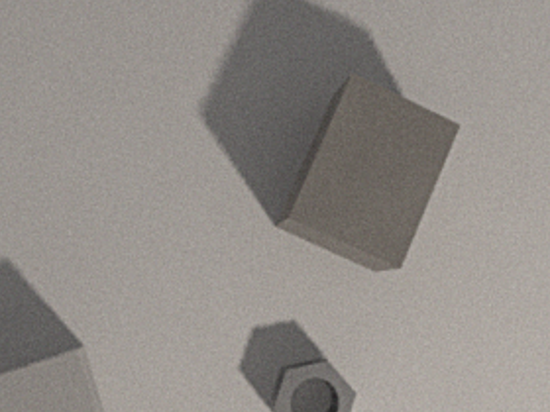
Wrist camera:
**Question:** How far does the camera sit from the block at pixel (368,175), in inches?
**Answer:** 13.7 inches.

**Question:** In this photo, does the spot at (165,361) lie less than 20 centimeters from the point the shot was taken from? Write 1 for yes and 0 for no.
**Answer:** 0

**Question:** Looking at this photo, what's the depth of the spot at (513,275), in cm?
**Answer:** 39.6 centimeters.

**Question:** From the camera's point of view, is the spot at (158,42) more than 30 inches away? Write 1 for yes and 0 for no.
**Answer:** 0

